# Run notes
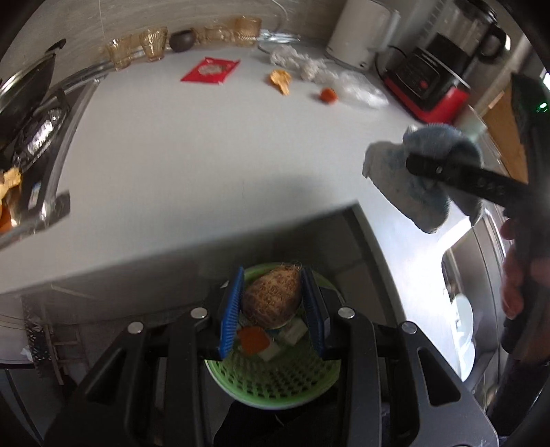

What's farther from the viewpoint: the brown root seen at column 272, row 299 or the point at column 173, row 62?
The point at column 173, row 62

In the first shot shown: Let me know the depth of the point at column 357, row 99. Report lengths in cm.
35.1cm

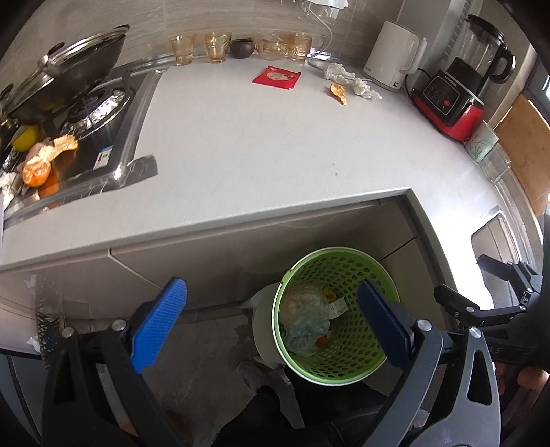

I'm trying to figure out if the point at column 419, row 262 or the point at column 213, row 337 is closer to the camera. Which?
The point at column 419, row 262

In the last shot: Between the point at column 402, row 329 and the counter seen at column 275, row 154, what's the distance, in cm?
26.3cm

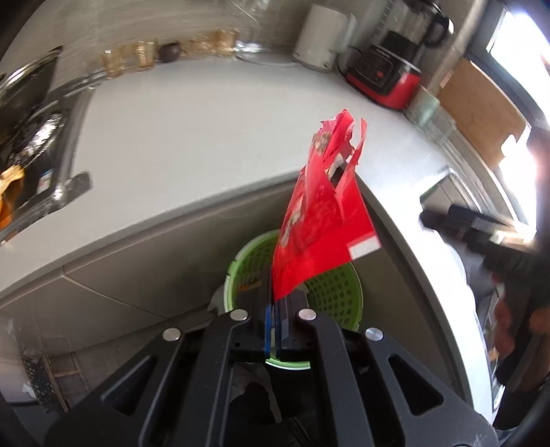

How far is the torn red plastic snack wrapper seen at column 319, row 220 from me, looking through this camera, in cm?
8.8cm

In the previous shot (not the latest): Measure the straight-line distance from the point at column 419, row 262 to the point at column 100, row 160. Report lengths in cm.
56.0cm

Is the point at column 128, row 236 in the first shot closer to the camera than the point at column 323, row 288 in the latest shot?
Yes

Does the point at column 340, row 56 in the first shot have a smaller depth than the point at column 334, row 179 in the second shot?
No

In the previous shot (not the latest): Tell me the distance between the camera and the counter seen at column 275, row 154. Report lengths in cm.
28.4cm

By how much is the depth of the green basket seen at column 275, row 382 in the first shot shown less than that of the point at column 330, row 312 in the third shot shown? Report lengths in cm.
9.6cm

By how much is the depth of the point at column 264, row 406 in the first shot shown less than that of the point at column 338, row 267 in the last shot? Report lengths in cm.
18.1cm

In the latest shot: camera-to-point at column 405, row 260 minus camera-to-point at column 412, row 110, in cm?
-24.5cm

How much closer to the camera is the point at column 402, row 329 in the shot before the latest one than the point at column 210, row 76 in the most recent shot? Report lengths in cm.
34.1cm

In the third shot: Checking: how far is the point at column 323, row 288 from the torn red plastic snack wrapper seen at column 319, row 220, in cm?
46.4cm

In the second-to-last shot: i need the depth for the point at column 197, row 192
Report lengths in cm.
23.9cm

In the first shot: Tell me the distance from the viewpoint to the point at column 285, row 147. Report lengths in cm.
27.7cm

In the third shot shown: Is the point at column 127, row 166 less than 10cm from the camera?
No

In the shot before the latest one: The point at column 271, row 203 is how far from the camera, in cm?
24.4cm

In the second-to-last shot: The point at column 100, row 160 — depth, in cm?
23.6cm

